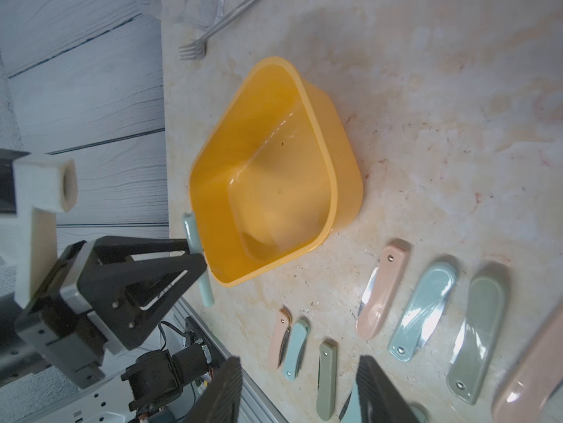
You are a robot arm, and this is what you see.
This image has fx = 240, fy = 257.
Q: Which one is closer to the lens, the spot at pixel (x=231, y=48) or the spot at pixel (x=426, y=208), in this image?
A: the spot at pixel (x=426, y=208)
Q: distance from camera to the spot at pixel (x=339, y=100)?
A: 0.242 meters
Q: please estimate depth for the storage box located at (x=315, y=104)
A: 0.197 meters
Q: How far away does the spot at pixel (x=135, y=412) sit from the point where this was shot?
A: 0.396 meters
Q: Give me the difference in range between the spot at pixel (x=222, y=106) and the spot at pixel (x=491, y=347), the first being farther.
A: 0.240 meters
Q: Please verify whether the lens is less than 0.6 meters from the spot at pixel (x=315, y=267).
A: yes
